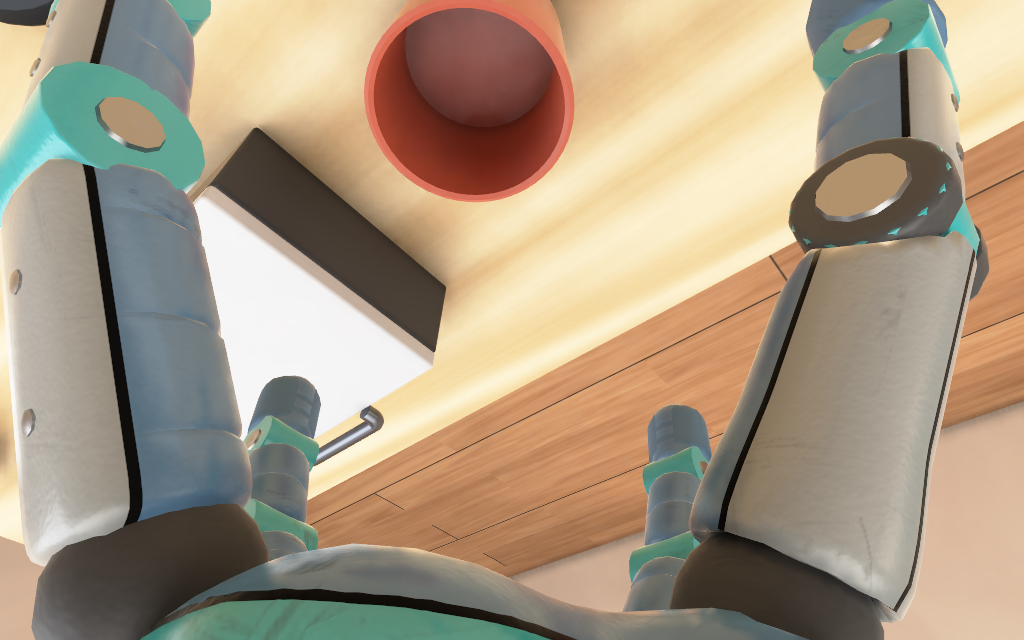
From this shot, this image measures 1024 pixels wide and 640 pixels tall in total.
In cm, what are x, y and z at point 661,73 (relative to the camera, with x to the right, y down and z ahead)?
(6.1, -10.0, 24.1)

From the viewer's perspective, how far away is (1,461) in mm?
455

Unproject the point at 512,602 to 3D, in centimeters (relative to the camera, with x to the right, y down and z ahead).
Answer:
(0.0, 1.7, 3.6)

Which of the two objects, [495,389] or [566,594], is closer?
[495,389]

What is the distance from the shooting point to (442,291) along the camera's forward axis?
31.5cm

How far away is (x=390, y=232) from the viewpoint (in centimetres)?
29.9

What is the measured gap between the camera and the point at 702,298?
4.273 feet

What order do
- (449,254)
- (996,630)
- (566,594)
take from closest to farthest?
1. (449,254)
2. (996,630)
3. (566,594)

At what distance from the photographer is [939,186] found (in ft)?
0.178

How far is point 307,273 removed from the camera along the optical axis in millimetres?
242

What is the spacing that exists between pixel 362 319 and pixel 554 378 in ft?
4.136

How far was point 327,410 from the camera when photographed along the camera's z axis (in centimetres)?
30.2

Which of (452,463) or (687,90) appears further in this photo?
(452,463)

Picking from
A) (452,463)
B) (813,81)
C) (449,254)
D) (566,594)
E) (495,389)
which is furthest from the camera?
(566,594)

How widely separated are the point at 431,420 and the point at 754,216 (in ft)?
0.787

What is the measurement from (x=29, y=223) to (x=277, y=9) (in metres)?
0.217

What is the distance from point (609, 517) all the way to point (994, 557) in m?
0.995

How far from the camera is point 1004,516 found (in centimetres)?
139.4

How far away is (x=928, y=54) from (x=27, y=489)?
0.098m

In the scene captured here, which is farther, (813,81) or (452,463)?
(452,463)

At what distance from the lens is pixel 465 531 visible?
80.95 inches

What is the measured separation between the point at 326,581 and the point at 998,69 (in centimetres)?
31.0

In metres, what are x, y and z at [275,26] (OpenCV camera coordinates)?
(-0.093, -0.116, 0.233)
